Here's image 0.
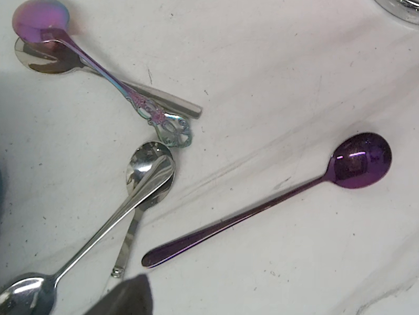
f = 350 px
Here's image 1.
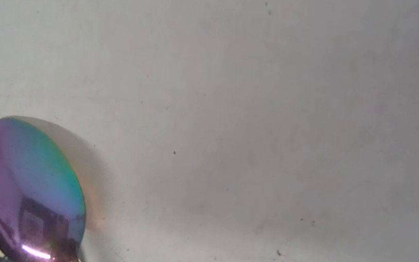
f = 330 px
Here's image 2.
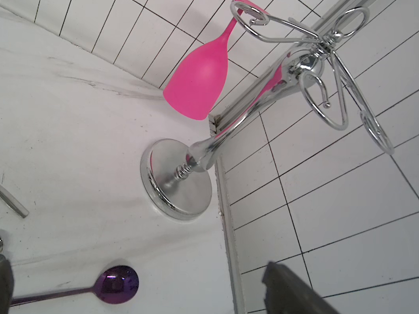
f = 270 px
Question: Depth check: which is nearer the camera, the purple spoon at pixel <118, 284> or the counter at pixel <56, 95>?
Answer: The purple spoon.

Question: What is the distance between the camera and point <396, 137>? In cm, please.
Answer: 44.9 centimeters.

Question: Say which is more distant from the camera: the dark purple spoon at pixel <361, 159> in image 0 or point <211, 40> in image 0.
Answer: Point <211, 40> in image 0.

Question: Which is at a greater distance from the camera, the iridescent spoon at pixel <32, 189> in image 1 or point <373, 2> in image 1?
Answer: Point <373, 2> in image 1.

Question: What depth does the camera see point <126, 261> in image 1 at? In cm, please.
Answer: 13.6 centimeters.

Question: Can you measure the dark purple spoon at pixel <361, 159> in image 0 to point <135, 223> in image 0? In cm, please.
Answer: 18.4 centimeters.

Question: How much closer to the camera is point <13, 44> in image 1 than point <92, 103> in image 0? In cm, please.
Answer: 20.3 centimeters.

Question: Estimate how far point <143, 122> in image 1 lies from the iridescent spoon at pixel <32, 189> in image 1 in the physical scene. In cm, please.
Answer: 5.3 centimeters.

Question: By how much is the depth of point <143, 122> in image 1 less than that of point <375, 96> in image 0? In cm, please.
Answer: 14.4 centimeters.

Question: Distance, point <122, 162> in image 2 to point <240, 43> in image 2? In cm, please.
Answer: 34.4 centimeters.

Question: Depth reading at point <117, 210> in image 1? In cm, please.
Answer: 13.7 centimeters.

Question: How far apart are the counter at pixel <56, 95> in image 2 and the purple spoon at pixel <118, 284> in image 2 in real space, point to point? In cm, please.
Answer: 30.1 centimeters.

